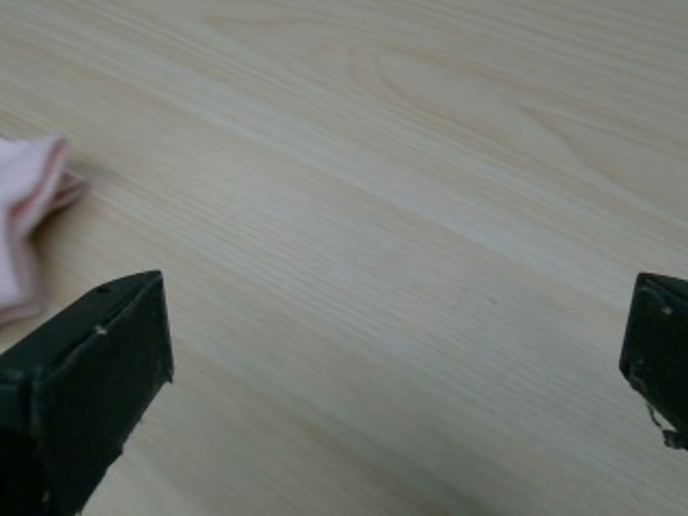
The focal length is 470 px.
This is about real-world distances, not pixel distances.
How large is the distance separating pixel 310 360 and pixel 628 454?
9.9cm

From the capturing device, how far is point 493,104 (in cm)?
20.3

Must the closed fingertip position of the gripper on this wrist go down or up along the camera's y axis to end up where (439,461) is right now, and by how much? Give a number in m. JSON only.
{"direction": "down", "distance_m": 0.053}

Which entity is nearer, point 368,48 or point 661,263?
point 661,263

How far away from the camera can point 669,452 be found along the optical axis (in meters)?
0.134

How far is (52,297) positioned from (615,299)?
197mm

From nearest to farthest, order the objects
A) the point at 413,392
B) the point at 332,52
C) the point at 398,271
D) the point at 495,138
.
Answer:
the point at 413,392
the point at 398,271
the point at 495,138
the point at 332,52

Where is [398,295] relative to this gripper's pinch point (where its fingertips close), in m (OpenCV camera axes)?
(0.008, 0.007, 0.050)

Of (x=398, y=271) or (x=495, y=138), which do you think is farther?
(x=495, y=138)

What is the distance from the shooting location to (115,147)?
0.202 m

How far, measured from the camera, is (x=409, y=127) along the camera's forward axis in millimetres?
199

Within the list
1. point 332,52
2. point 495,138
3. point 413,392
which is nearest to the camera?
point 413,392

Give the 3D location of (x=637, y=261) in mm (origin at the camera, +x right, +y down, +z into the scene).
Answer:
(104, 1, 163)

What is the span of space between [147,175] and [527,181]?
0.504 feet

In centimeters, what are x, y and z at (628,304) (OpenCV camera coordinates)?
(9.7, 1.6, 15.6)

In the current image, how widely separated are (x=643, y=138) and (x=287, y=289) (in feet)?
0.519

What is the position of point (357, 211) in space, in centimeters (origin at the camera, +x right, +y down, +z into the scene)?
(0.5, -1.8, 17.9)

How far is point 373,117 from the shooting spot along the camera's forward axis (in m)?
0.202

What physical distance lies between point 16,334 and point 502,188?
18.4 cm

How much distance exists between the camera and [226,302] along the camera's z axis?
16.4cm

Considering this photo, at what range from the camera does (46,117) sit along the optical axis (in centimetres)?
21.3

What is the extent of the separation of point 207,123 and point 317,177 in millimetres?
59

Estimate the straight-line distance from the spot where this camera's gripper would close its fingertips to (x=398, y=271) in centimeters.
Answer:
5.5

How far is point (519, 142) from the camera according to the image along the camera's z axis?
0.192m

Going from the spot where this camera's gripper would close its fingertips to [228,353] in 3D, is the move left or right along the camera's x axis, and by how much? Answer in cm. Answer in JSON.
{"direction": "left", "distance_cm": 4.9}

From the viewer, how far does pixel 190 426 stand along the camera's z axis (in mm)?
145

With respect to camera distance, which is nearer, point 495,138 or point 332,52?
point 495,138
